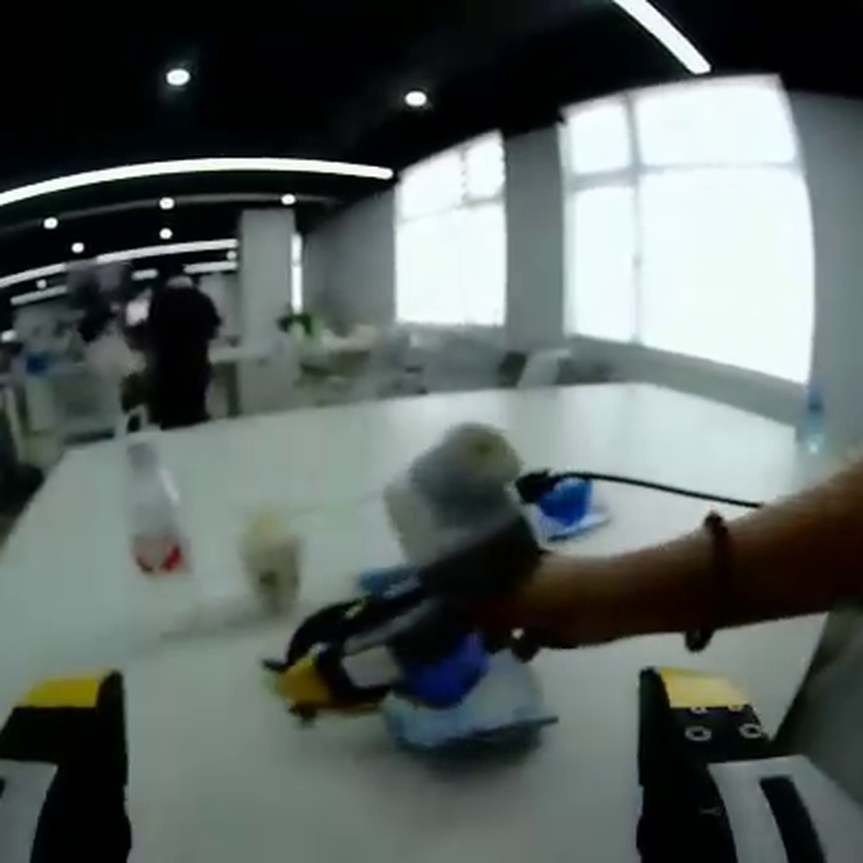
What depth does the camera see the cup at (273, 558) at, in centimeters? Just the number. 35.8
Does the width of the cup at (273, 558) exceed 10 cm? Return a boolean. False
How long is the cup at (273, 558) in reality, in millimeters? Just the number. 95
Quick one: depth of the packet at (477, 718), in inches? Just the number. 10.6
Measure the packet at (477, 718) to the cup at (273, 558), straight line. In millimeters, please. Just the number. 205
